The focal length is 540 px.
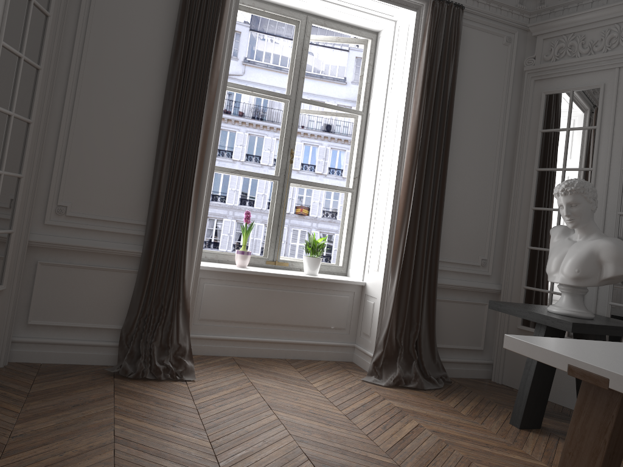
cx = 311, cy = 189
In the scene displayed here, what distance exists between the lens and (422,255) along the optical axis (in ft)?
14.1

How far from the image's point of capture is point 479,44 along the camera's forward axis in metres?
4.73

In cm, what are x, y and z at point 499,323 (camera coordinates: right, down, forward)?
(161, 115, 462)

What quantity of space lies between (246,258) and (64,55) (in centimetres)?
202

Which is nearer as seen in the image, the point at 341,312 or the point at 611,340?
the point at 611,340

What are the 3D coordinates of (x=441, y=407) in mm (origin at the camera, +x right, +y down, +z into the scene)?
(886, 1486, 3667)

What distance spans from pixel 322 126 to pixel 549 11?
376cm

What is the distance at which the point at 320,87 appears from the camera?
26.0 ft

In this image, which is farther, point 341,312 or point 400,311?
point 341,312

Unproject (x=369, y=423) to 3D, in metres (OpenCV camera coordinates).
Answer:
(0.34, 1.38, 3.17)

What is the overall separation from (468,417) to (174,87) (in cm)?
296

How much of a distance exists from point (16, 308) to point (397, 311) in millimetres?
2696

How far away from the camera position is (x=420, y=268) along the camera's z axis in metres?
4.29

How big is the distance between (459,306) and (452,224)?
2.31ft

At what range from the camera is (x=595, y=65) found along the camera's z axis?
4272 millimetres

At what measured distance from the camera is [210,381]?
3556 mm

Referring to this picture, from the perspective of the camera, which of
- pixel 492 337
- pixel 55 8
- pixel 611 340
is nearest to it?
pixel 55 8

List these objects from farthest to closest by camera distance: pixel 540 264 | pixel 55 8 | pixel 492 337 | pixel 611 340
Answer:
pixel 492 337 → pixel 540 264 → pixel 611 340 → pixel 55 8

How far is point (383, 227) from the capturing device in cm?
449

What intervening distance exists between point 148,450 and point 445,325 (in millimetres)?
2821

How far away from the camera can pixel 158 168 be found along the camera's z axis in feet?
12.1

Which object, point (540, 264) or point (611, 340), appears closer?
point (611, 340)

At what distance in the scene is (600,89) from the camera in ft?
13.9
